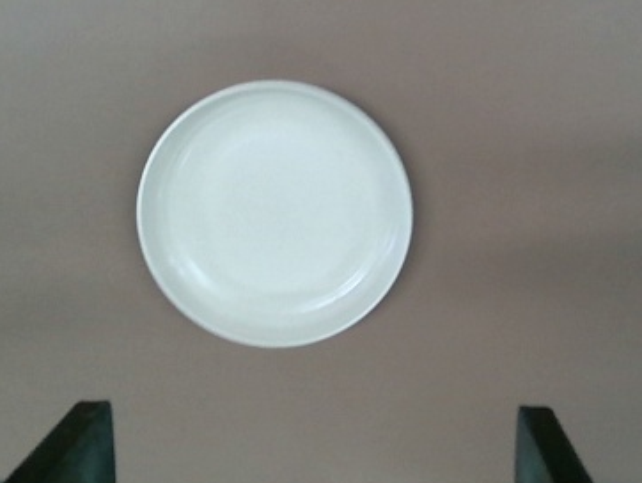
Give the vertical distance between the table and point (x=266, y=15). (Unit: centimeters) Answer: Its height is 0.0 cm.
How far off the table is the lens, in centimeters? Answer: The camera is at 50.3 cm.
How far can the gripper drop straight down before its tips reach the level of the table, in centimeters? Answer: The drop is 35.6 cm.
